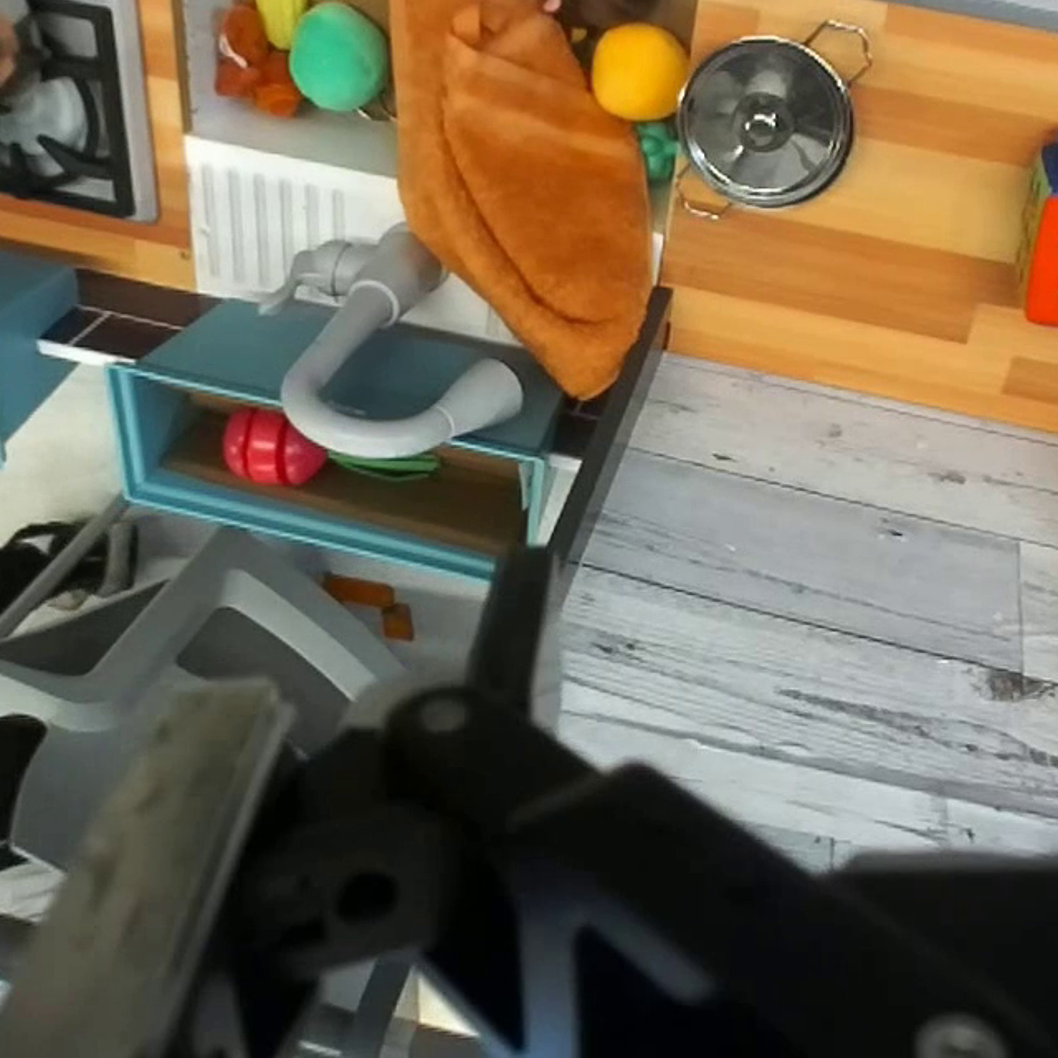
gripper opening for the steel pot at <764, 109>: 10.1 cm
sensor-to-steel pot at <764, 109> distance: 69.2 cm
